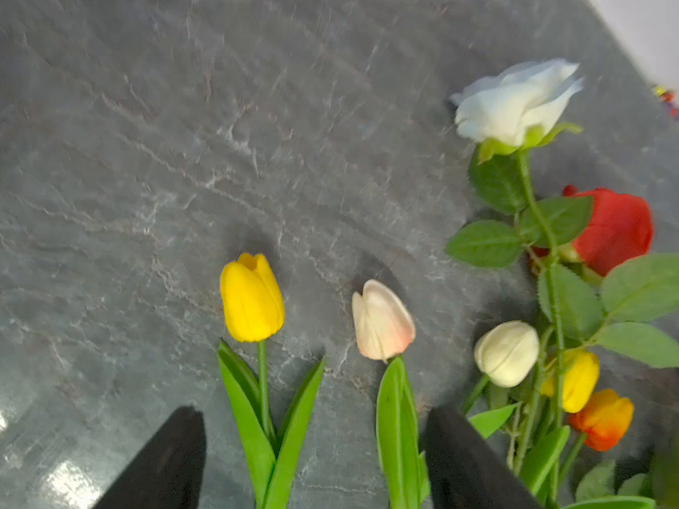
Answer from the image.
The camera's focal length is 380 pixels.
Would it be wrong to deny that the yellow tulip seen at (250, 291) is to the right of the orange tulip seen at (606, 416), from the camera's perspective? no
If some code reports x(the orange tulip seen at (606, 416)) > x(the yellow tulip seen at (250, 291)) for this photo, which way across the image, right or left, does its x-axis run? right
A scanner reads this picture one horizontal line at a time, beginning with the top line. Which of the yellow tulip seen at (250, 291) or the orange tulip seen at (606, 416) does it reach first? the yellow tulip
